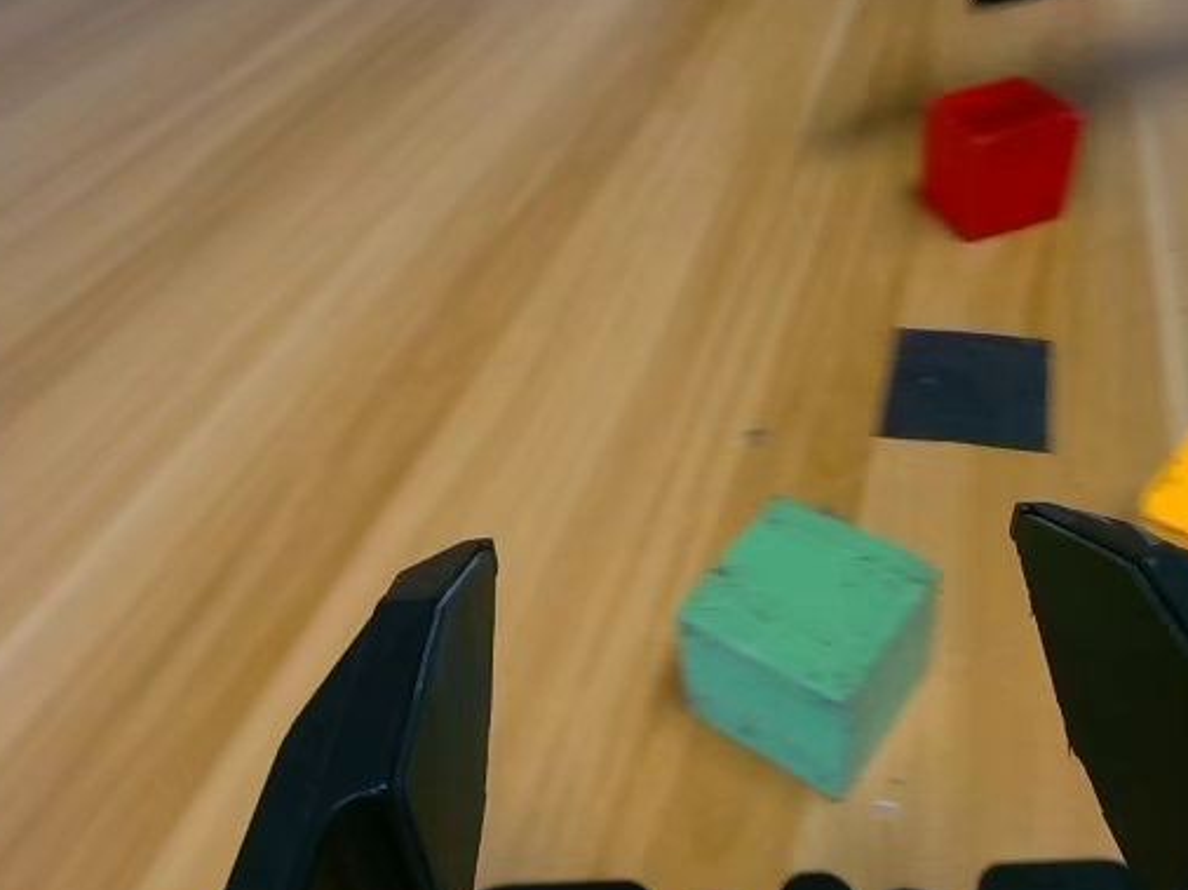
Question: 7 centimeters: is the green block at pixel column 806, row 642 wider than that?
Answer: No

